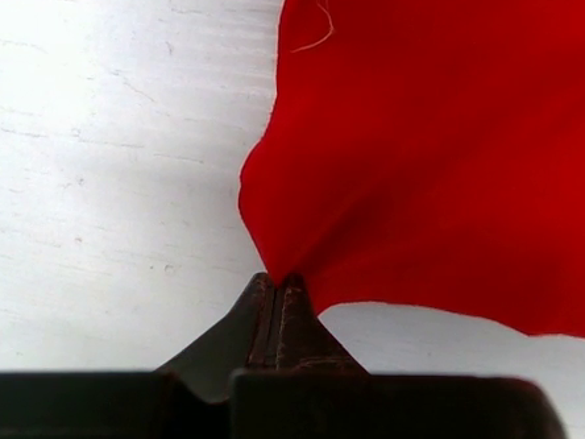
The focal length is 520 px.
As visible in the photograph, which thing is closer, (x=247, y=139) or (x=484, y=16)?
(x=484, y=16)

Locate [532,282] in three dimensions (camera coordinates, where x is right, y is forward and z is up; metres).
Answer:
(0.075, 0.160, -0.020)

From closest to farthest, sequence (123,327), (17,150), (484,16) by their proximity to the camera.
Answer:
(484,16) → (17,150) → (123,327)

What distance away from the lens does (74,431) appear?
0.106 feet

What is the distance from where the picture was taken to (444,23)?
0.13 meters

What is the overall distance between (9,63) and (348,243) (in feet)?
0.38

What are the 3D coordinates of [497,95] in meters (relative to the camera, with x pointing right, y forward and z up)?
(0.054, 0.135, 0.032)

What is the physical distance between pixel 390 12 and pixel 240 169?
63 mm

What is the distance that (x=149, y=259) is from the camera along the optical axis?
18.7 centimetres

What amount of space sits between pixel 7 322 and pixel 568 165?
0.724 feet

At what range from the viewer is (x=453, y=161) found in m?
0.14

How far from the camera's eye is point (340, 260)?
0.542 ft

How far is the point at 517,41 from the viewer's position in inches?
5.01

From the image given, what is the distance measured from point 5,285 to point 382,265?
151mm

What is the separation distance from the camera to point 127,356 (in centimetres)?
21.7

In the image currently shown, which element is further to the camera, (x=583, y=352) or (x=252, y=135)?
(x=583, y=352)

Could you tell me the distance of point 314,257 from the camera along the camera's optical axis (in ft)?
0.54

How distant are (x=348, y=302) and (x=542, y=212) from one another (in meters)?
0.07

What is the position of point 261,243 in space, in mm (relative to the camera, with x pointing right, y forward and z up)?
(-10, 170, -8)

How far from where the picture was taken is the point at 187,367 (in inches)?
3.18

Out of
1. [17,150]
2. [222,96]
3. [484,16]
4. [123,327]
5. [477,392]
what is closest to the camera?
[477,392]

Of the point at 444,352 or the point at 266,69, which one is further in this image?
the point at 444,352

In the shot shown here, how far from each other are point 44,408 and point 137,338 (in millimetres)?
186
